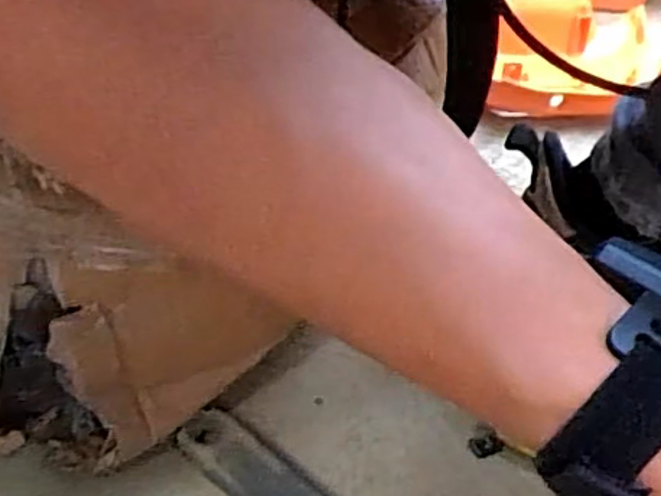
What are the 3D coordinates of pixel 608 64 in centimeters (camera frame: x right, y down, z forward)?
(28.7, -18.6, 84.0)

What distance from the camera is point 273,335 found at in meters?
0.44

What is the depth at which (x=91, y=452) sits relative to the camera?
16.50 inches

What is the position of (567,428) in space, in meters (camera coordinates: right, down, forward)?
(0.059, 0.045, 0.192)

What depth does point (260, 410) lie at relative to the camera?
0.45 meters

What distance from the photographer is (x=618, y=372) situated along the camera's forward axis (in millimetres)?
192

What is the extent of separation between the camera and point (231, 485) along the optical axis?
39.7 centimetres

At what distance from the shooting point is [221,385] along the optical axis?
427mm

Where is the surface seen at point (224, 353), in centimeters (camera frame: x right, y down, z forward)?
(-5.4, 5.6, 41.8)

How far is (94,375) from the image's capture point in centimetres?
38.7

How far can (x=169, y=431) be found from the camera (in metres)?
0.42

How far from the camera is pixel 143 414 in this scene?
15.99 inches
